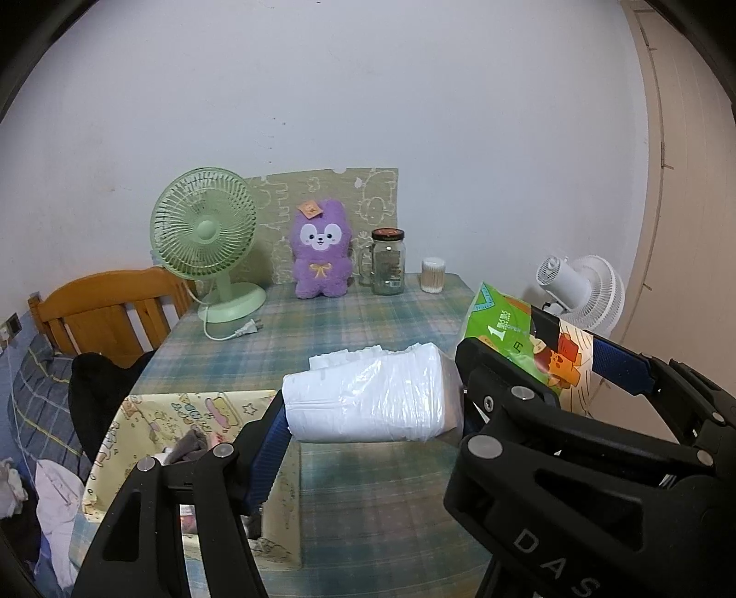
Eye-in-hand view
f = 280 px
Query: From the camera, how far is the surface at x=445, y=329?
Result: Estimated at 515 mm.
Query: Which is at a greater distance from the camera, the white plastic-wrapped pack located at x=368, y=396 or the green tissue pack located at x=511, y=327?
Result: The green tissue pack is more distant.
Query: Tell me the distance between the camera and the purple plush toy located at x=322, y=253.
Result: I'd estimate 590 mm.
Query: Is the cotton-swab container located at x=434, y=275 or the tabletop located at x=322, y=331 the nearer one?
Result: The nearer one is the tabletop.
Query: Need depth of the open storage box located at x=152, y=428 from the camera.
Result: It's roughly 245 mm from the lens.
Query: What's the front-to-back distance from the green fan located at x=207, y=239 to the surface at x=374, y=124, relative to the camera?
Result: Close to 115 mm.
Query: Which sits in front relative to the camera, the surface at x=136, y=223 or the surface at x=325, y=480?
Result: Should be the surface at x=325, y=480.
